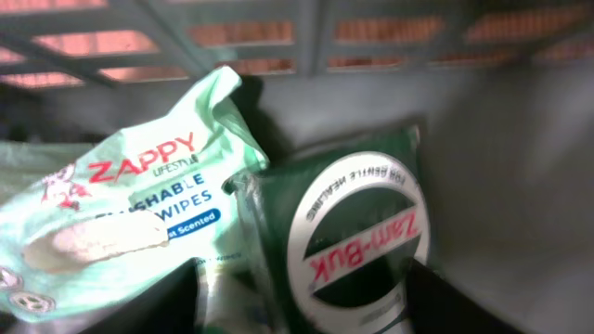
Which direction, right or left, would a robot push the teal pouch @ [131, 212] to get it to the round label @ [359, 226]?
right
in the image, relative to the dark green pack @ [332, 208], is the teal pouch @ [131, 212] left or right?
left
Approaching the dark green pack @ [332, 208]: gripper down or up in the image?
up
